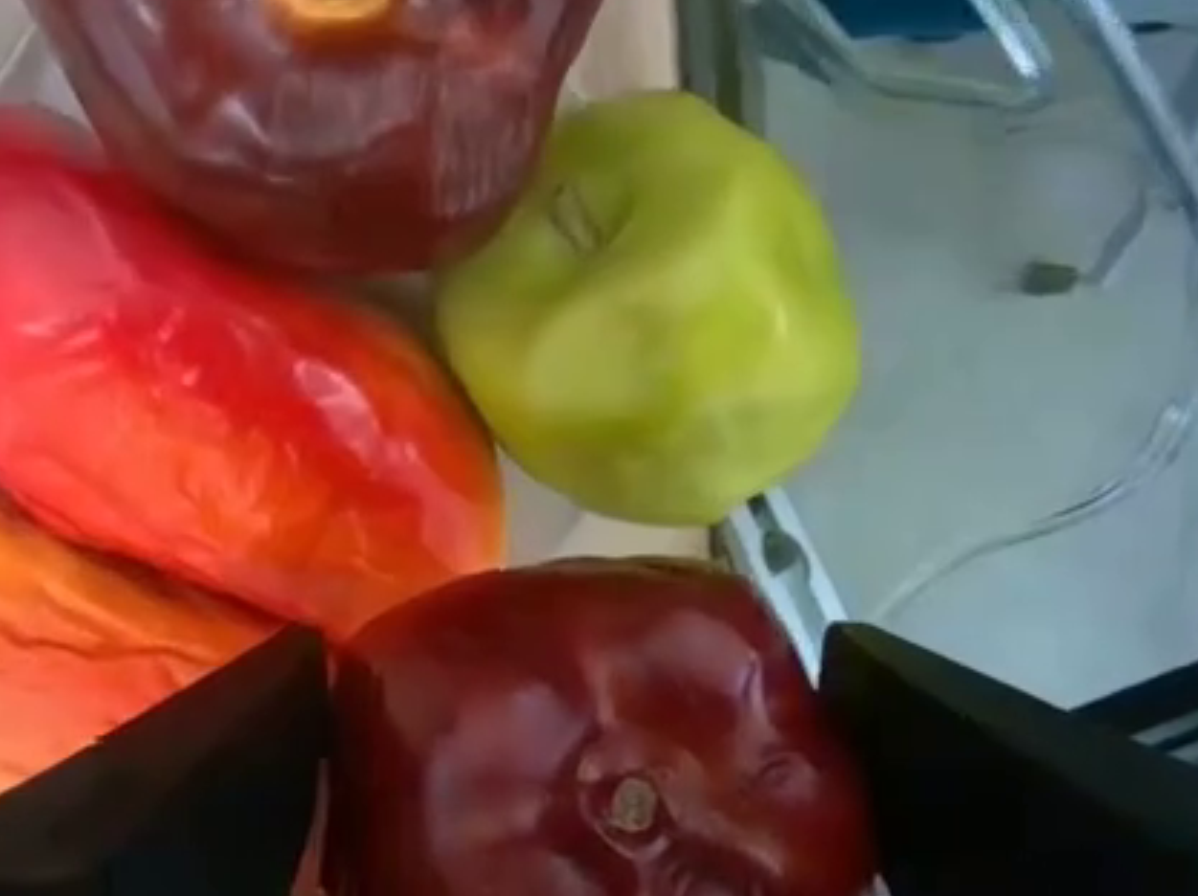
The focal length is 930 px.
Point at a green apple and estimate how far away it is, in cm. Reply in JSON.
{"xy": [659, 305], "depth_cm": 13.5}
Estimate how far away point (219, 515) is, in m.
0.140
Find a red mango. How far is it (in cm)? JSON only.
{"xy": [170, 394], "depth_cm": 13.2}
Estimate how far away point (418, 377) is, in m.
0.149
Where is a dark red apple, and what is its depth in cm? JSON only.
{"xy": [604, 796], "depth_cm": 8.3}
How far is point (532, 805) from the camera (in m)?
0.082
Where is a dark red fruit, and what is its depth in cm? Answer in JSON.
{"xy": [311, 93], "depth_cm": 10.9}
